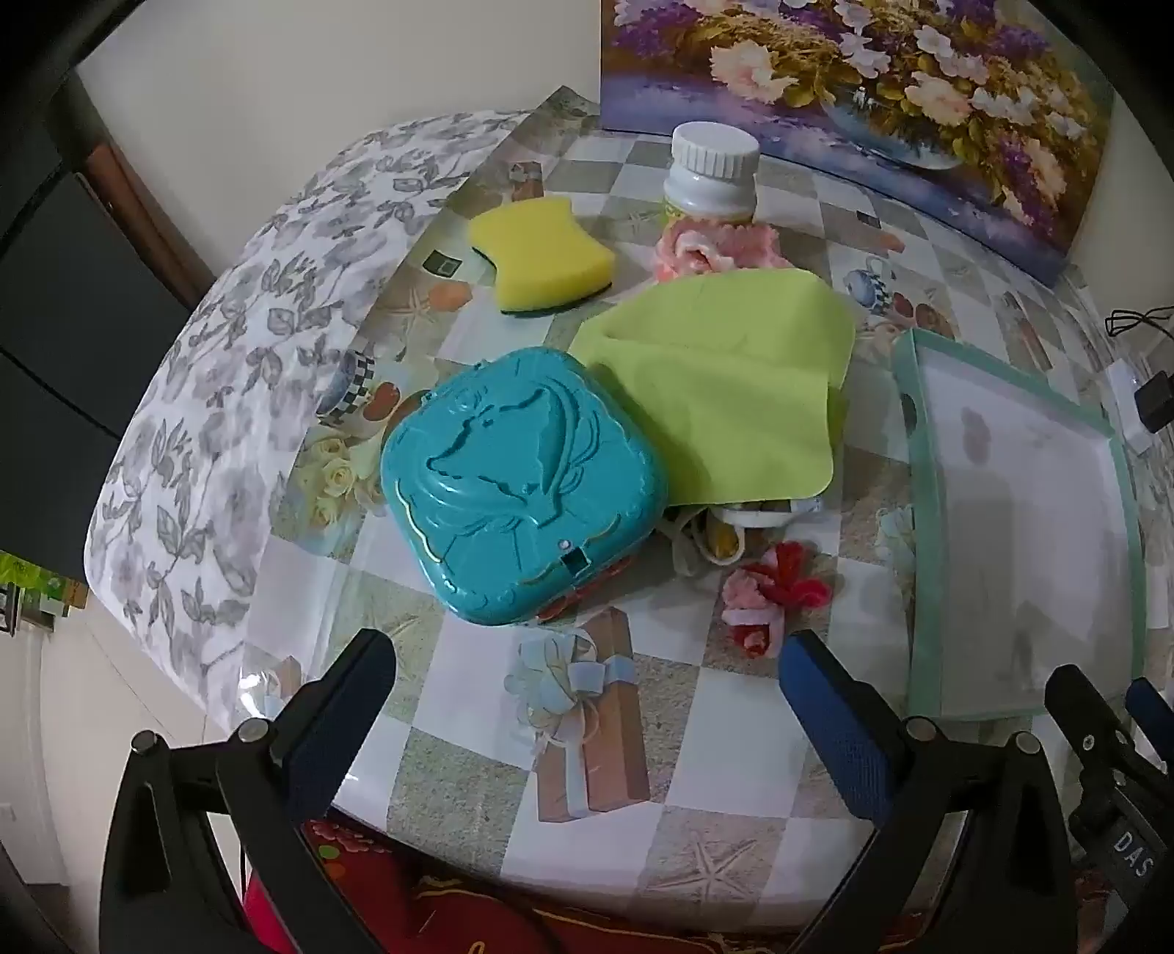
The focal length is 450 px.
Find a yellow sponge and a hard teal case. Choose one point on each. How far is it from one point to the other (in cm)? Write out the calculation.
Yellow sponge: at (548, 263), depth ≈ 24.3 cm
Hard teal case: at (519, 481), depth ≈ 13.2 cm
Offset in the image plane ≈ 13.8 cm
Depth offset = 24.3 - 13.2 = 11.1 cm
Straight-line distance = √(offset in the image plane² + depth offset²) = √(13.8² + 11.1²) = 17.7 cm
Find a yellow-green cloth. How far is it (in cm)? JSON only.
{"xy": [723, 365], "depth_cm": 13.7}
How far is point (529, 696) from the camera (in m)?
0.191
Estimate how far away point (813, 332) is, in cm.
14.0
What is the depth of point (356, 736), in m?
0.080
